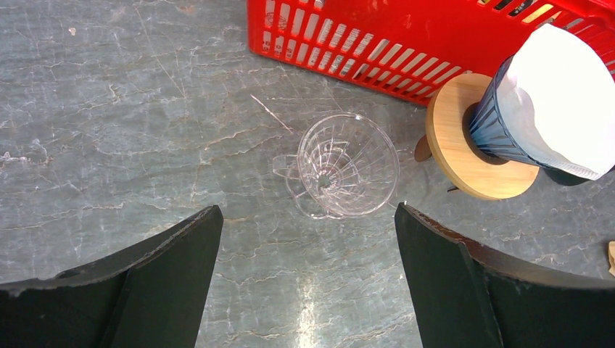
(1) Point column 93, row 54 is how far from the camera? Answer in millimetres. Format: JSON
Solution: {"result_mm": 339}
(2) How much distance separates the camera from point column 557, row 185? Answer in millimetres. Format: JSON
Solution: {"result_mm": 495}
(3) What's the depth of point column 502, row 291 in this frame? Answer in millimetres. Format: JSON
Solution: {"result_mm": 67}
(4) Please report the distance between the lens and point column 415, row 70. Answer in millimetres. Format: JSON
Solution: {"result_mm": 363}
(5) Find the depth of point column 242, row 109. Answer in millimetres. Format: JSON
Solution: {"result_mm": 373}
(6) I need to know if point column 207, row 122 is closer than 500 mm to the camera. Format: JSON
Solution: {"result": true}
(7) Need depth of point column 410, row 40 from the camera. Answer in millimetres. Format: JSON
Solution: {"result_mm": 315}
